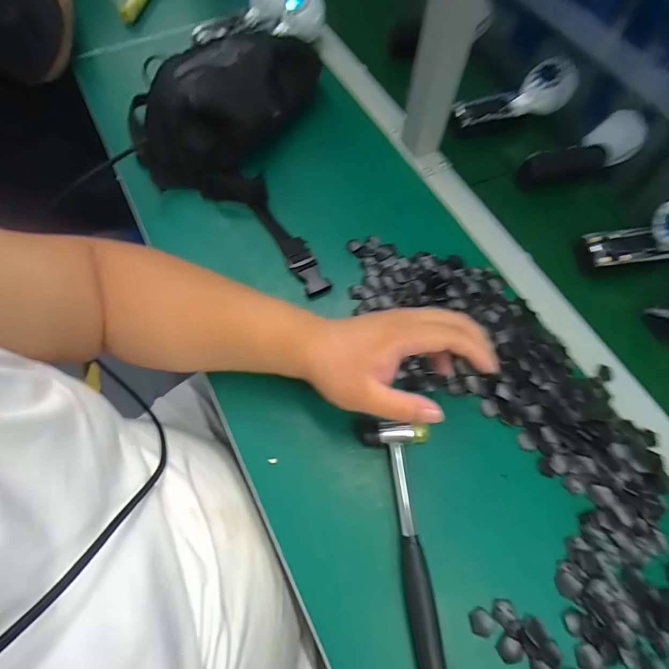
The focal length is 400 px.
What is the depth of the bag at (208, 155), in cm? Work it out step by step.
Edges: (307, 42), (308, 297)
Real span: about 30.9 cm
Apparent span = sqrt((308 - 307)^2 + (297 - 42)^2) = 255 px
Distance from the camera = focal length * real span / apparent span = 400 * 30.9 / 255 = 48.5 cm
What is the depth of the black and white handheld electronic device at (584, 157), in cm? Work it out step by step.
Edges: (520, 188), (646, 121)
Real span: about 18.4 cm
Apparent span = sqrt((646 - 520)^2 + (188 - 121)^2) = 143 px
Distance from the camera = focal length * real span / apparent span = 400 * 18.4 / 143 = 51.5 cm
